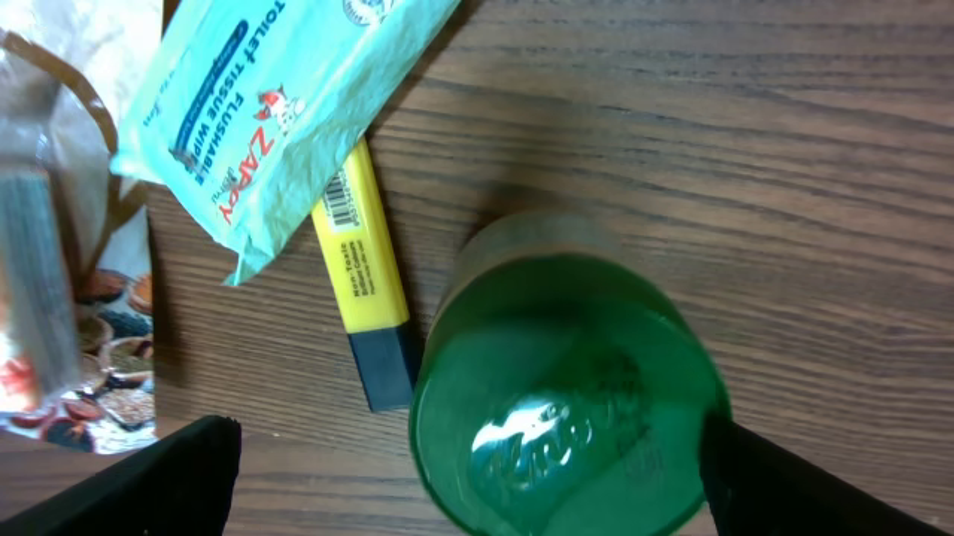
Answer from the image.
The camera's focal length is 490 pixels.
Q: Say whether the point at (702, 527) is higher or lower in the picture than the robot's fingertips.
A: The point at (702, 527) is lower in the picture.
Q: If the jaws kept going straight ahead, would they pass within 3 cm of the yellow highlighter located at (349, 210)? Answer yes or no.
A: No.
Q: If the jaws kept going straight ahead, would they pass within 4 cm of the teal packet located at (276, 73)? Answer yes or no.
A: No.
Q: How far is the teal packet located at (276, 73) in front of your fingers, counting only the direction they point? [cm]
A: Something like 7.5 cm.
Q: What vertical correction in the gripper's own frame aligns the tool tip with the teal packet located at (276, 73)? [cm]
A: It's 6.4 cm up in the gripper's frame.
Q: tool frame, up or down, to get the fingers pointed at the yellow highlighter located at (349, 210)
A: Move up.
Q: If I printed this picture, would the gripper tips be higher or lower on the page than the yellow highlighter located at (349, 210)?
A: In the picture, the gripper tips appear lower than the yellow highlighter located at (349, 210).
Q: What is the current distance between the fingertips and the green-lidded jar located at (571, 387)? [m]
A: 0.025 m away.
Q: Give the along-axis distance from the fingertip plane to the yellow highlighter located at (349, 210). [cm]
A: 8.5 cm more.
